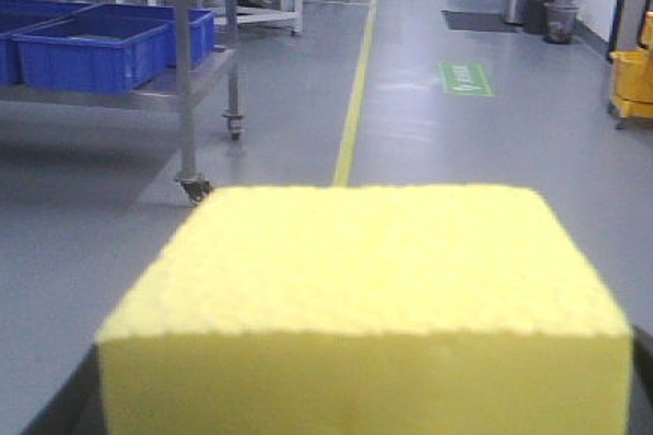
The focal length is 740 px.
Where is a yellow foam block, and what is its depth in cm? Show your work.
Pixel: (354, 375)
Opposite edges: (103, 374), (628, 374)
Size in the image = 628 − 103 = 525 px
Actual size ≈ 5.4 cm
Distance = focal length × actual size ÷ size in the image = 740 × 5.4 ÷ 525 = 7.6 cm
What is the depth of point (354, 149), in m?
3.094
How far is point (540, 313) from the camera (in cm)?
7.7
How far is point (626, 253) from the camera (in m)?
2.388
